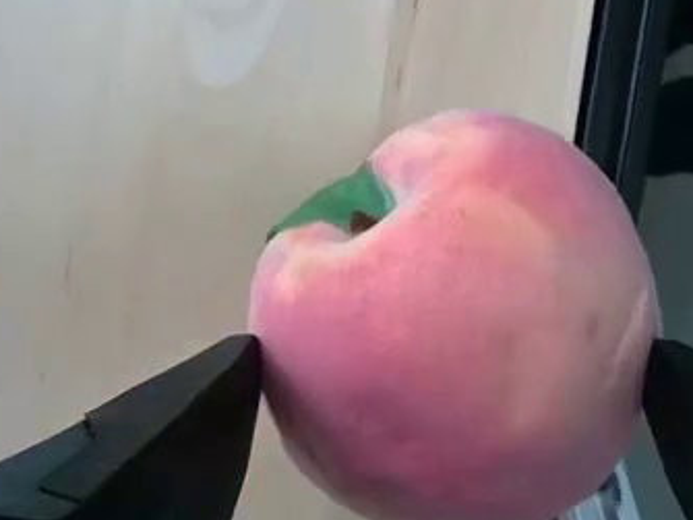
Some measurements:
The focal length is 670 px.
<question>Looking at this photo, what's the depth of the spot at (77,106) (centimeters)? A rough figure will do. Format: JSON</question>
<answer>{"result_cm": 14}</answer>
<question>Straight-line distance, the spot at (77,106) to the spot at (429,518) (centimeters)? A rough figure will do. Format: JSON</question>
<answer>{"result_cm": 11}</answer>
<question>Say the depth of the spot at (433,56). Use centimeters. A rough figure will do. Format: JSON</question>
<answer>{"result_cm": 16}</answer>
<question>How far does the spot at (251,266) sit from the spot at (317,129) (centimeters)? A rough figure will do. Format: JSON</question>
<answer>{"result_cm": 3}</answer>
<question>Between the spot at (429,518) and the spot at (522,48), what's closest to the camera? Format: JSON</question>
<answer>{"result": "spot at (429,518)"}</answer>
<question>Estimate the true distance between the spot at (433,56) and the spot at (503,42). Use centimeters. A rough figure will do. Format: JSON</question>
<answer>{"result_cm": 2}</answer>
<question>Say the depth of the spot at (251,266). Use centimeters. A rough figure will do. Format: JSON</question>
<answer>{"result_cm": 15}</answer>
